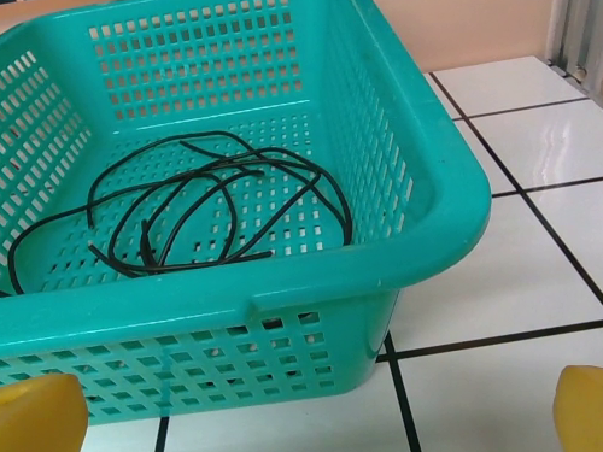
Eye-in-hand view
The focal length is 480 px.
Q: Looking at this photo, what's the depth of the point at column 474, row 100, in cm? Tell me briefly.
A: Looks like 38.3 centimeters.
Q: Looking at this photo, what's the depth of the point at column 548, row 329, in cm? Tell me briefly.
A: Looks like 20.7 centimeters.
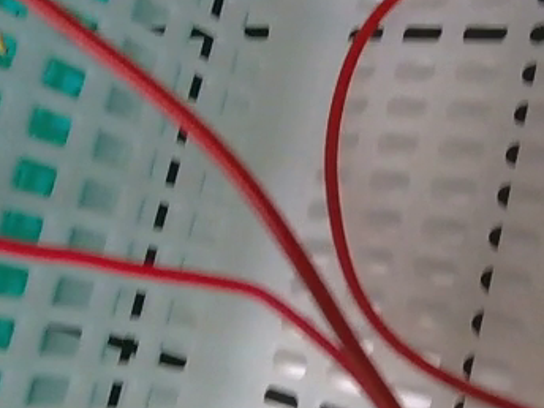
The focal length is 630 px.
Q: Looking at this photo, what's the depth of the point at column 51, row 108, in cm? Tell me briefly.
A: Looks like 13.1 centimeters.
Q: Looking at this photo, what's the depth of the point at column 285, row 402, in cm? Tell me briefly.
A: Looks like 15.2 centimeters.
